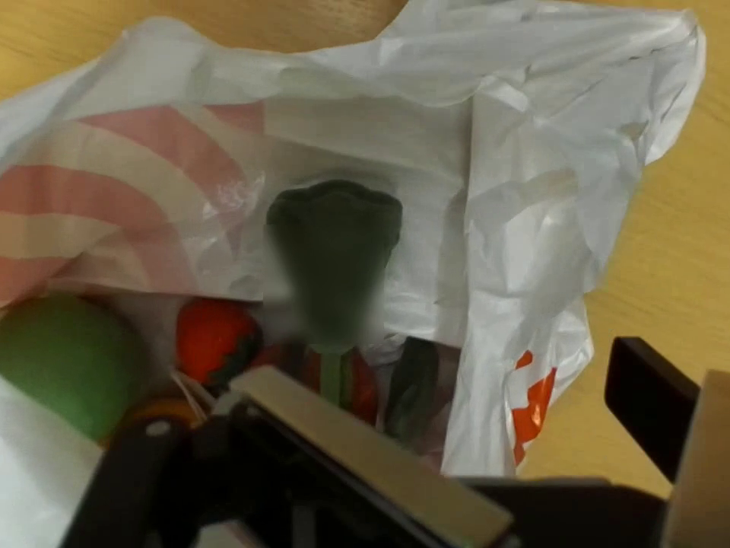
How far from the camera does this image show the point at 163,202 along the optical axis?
11.18 inches

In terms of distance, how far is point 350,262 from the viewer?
0.27 meters

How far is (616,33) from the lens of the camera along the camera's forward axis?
260 millimetres

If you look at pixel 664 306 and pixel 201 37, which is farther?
pixel 664 306

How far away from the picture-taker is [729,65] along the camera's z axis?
0.31 m

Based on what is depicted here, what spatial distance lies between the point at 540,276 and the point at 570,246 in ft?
0.07

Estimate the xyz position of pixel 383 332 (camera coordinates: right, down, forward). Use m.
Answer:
(0.010, 0.033, 0.312)

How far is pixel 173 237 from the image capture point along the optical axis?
0.29 metres

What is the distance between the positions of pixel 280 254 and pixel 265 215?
0.03m

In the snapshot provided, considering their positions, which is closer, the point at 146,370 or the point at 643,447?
the point at 643,447

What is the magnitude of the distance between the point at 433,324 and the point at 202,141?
15.3 cm

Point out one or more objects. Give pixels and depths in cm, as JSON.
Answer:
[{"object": "green round fruit", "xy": [66, 362], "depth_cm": 27.7}, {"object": "bag", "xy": [528, 250], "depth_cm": 27.0}]

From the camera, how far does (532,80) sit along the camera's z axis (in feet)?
0.87

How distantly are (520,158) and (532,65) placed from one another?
0.04m

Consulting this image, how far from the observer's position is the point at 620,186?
272 millimetres

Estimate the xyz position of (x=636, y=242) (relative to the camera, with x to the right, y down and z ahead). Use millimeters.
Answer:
(165, -19, 342)

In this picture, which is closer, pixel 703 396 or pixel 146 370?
pixel 703 396

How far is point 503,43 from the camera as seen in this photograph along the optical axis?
26.1 centimetres
